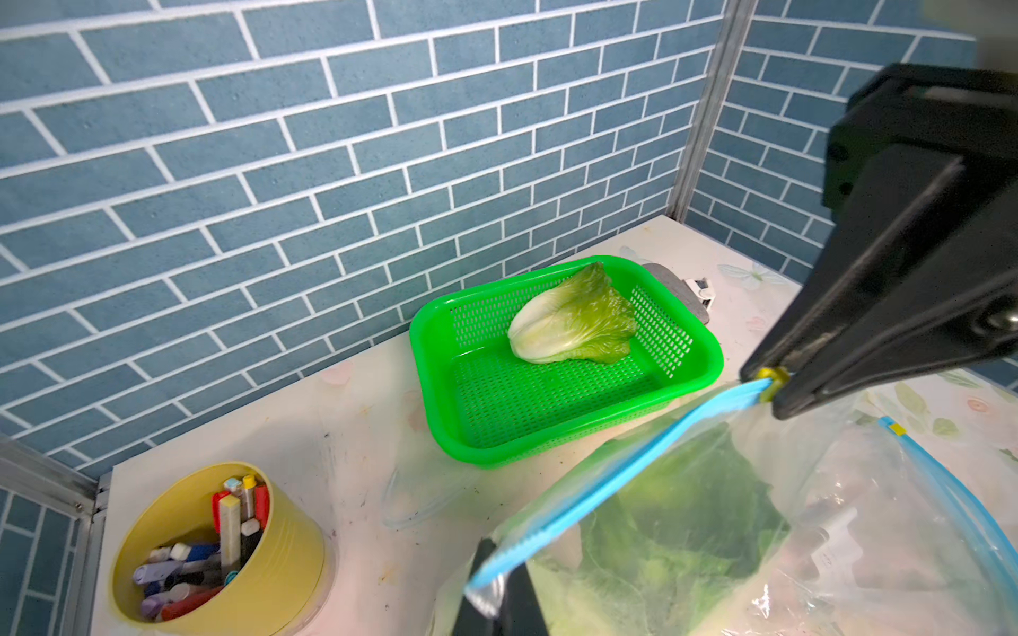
Q: Size comparison between the green basket and the cabbage at x=578, y=321, please. Which is bigger? Reply in plain English.
A: The green basket is larger.
Q: i need the depth for the cabbage at x=578, y=321
Reply in plain English.
A: It's 0.505 m away.
Q: Across, is the cabbage at x=578, y=321 bigger than 0.05 m? Yes or no?
A: Yes.
